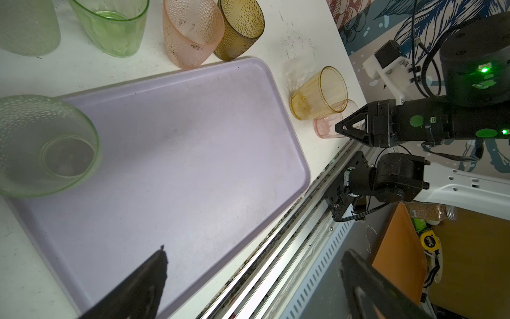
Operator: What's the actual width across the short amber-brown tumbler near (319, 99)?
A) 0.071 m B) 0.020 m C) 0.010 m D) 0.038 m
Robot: A
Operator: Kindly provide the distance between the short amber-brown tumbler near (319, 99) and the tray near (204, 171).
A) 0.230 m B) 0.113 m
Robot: A
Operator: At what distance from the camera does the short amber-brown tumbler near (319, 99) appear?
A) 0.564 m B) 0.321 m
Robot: B
